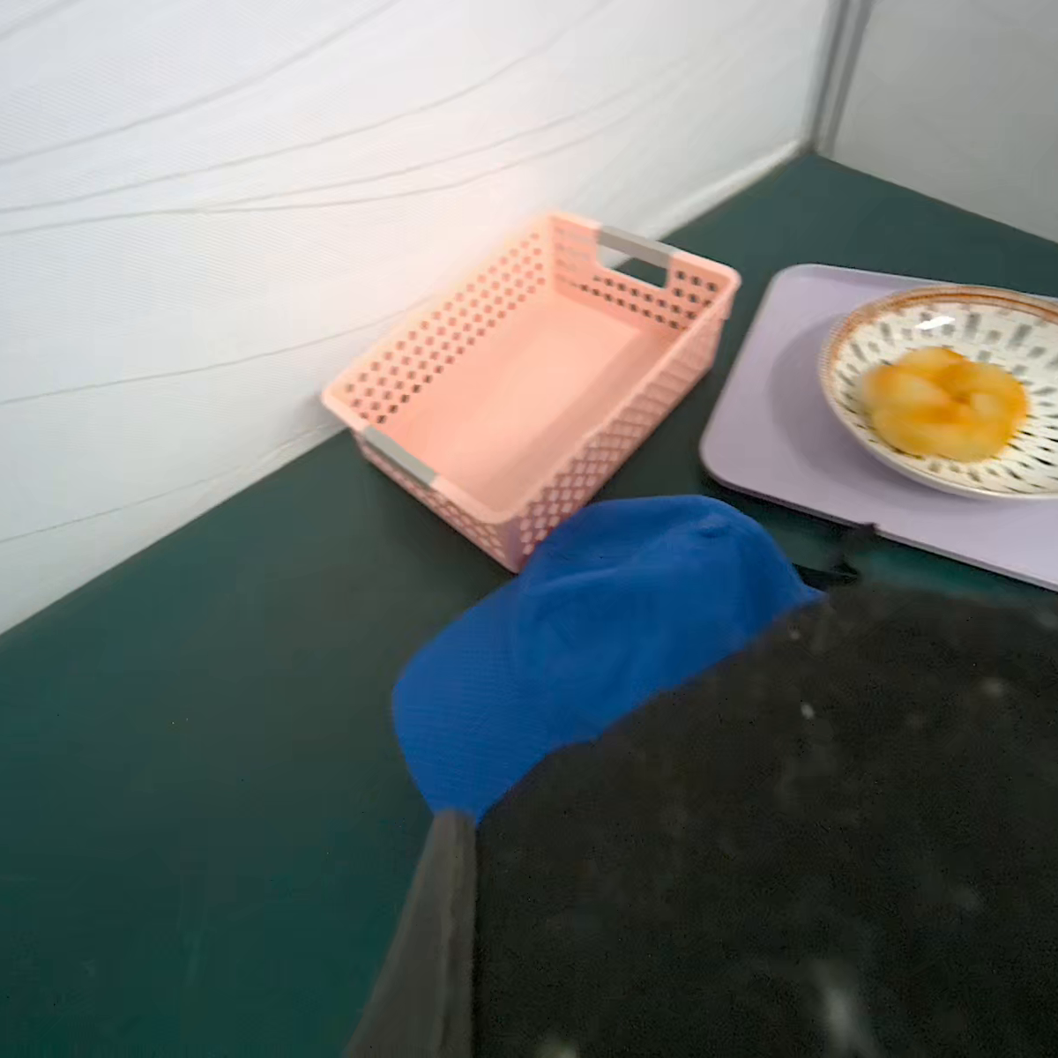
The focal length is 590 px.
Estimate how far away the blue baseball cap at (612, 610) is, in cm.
33.5
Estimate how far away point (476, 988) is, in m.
0.064
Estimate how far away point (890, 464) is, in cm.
40.1
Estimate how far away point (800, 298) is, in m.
0.550
